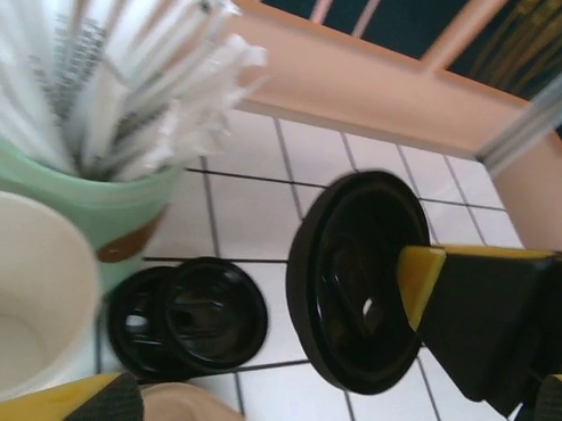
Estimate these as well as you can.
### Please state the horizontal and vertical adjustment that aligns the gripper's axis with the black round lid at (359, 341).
You'd move 0.009 meters to the right and 0.056 meters down.

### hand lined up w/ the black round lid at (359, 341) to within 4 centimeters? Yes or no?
No.

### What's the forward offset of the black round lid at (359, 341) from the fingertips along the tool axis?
Around 0.083 meters to go.

